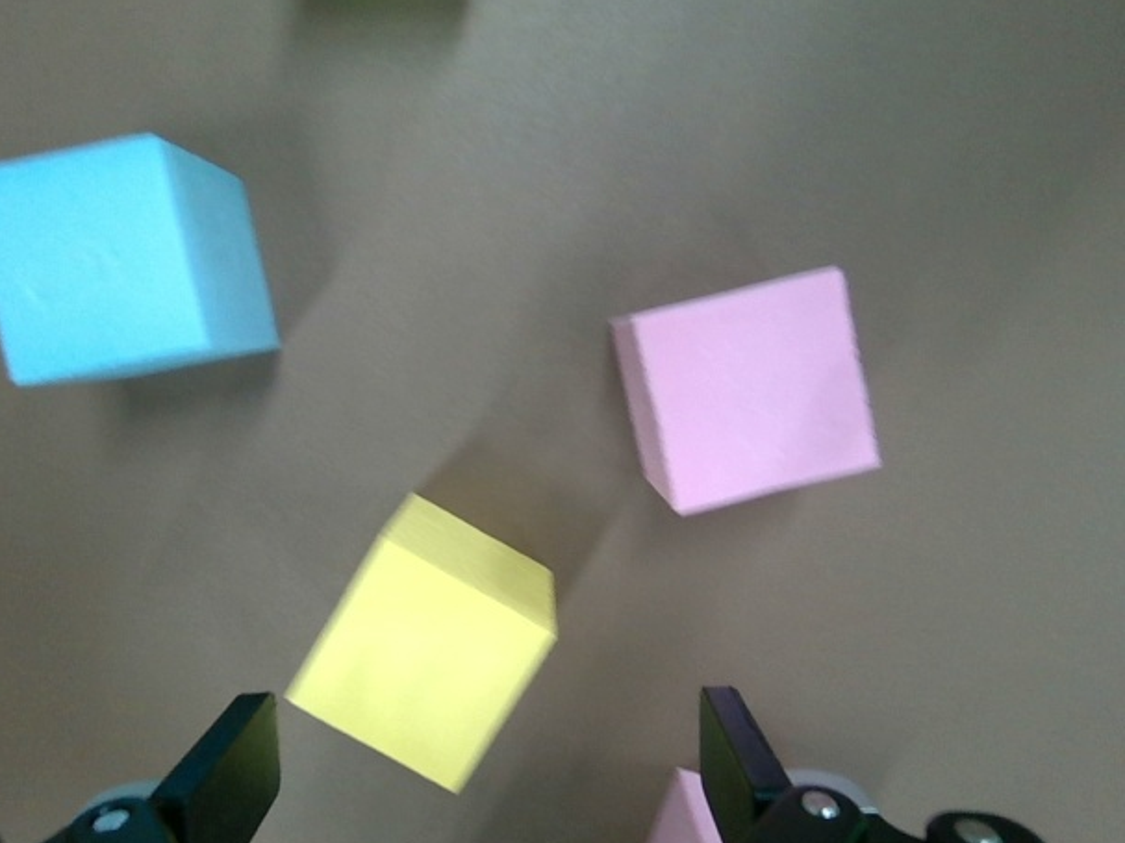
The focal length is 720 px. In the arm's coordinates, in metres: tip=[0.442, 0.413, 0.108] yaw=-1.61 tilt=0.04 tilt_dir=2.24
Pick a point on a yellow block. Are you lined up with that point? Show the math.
Yellow block: at (440, 632)
Spot straight below the gripper: (504, 617)
Error right in the picture ~ -0.019 m
Error up in the picture ~ -0.004 m
Picture right, in the arm's axes = (cos(yaw), sin(yaw)) = (cos(-1.61), sin(-1.61)) = (-0.039, -0.999)
Picture up, in the arm's axes = (-sin(yaw), cos(yaw)) = (0.999, -0.039)
Move = error right * picture right + error up * picture up = -0.019 * (-0.039, -0.999) + (-0.004) * (0.999, -0.039) = (-0.003, 0.019) m
Target = tip + move = (0.442, 0.413) + (-0.003, 0.019) = (0.439, 0.432) m
Length of the move = sqrt((-0.003)**2 + 0.019**2) = 0.019 m
Lined up (within 0.02 m)? 0.019 < 0.02, so yes
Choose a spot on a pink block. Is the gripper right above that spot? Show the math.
Pink block: at (744, 380)
Spot straight below the gripper: (504, 617)
Error right in the picture ~ 0.070 m
Error up in the picture ~ 0.069 m
Picture right, in the arm's axes = (cos(yaw), sin(yaw)) = (cos(-1.61), sin(-1.61)) = (-0.039, -0.999)
Picture up, in the arm's axes = (-sin(yaw), cos(yaw)) = (0.999, -0.039)
Move = error right * picture right + error up * picture up = 0.070 * (-0.039, -0.999) + 0.069 * (0.999, -0.039) = (0.066, -0.073) m
Target = tip + move = (0.442, 0.413) + (0.066, -0.073) = (0.508, 0.340) m
Length of the move = sqrt(0.066**2 + (-0.073)**2) = 0.098 m
Lined up (within 0.02 m)? 0.098 >= 0.02, so no
